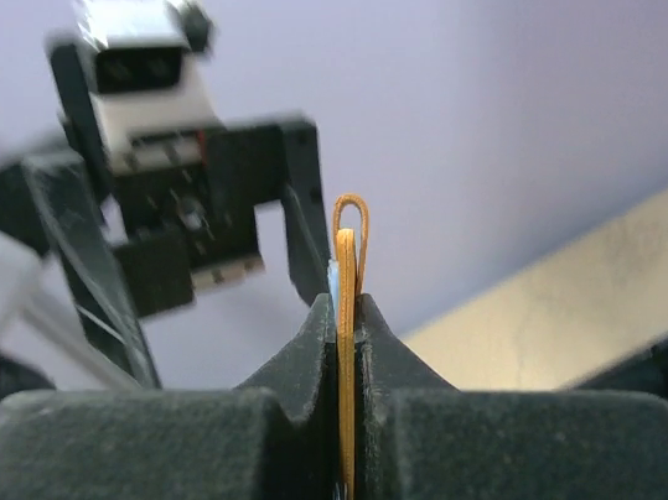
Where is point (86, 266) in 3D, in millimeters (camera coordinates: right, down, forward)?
(-111, 8, 220)

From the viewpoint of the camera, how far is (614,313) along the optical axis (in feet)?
1.810

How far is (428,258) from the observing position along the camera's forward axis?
28.48 inches

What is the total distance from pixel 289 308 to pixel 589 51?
54.5 centimetres

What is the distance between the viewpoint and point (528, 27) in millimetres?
579

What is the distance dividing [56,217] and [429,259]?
22.54 inches

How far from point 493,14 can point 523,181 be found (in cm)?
22.4

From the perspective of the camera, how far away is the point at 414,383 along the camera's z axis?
8.1 cm

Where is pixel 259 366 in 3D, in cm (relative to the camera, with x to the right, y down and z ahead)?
(-12.5, 19.7, 82.1)

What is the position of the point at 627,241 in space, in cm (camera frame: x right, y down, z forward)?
(38.4, -1.1, 62.0)

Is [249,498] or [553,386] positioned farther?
[553,386]

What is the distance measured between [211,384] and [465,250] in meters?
0.481

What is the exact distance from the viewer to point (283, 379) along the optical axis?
0.274 ft

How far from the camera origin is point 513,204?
68.7cm

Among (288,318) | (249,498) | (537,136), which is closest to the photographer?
(249,498)

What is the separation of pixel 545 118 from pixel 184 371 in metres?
0.679

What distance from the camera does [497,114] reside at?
2.058ft

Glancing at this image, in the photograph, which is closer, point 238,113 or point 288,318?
point 238,113

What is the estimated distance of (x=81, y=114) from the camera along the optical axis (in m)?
0.280

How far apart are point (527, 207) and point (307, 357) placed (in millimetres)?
664

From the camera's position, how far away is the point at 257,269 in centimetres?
30.5

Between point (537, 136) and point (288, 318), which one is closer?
point (537, 136)

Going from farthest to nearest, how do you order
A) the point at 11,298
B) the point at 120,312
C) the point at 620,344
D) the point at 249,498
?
the point at 620,344 > the point at 11,298 > the point at 120,312 > the point at 249,498
